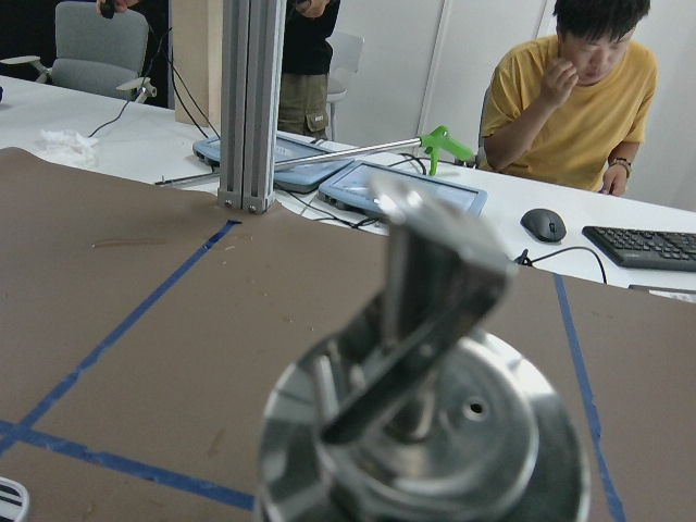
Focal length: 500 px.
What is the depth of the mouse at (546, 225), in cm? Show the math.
Real span ≈ 8.8 cm
Endpoints: (529, 210), (561, 239)
Span in the image = √((561 - 529)² + (239 - 210)²) = 43 px
Distance from the camera = focal length · real span / span in the image = 500 · 8.8 / 43 = 102.3 cm
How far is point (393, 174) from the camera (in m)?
1.08
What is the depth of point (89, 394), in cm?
36.3
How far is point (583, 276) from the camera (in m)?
0.84
